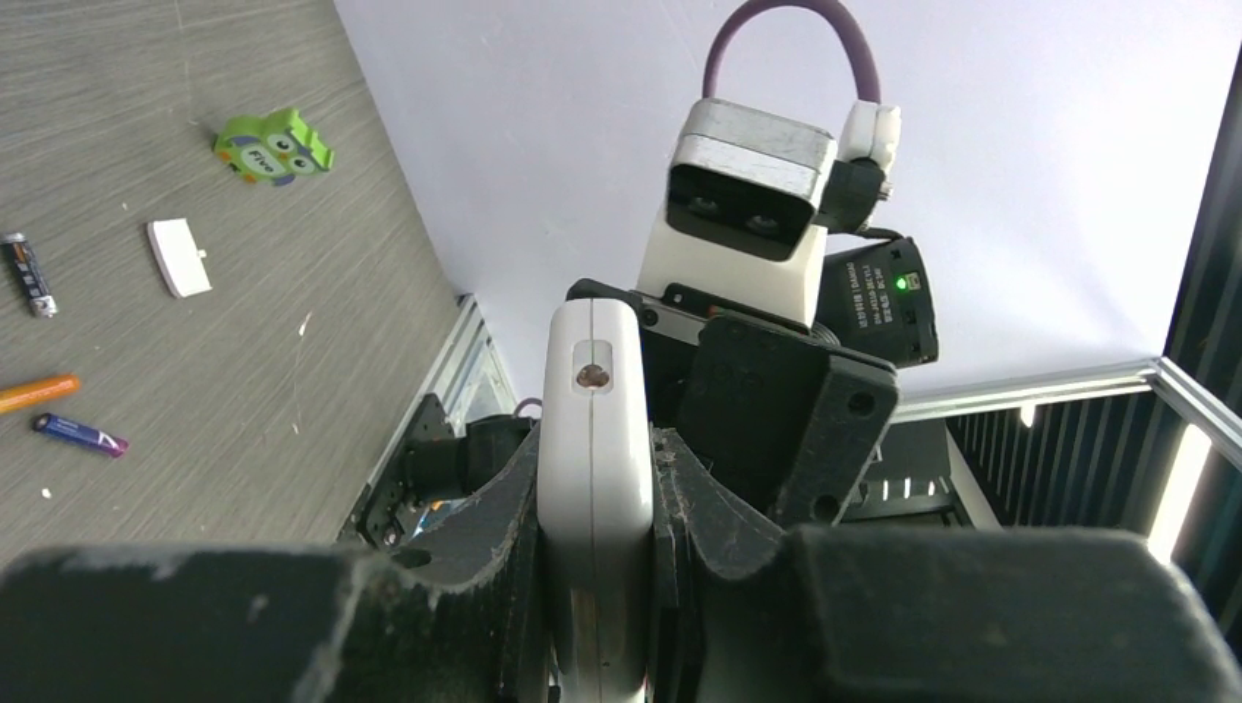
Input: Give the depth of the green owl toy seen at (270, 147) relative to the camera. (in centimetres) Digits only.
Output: 45.7
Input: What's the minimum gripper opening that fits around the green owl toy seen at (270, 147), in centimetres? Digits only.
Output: 7.5
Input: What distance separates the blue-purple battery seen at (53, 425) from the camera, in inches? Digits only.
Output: 12.4
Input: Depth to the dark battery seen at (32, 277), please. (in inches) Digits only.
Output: 12.5
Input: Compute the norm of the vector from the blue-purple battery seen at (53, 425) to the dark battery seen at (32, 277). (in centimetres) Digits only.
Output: 7.6
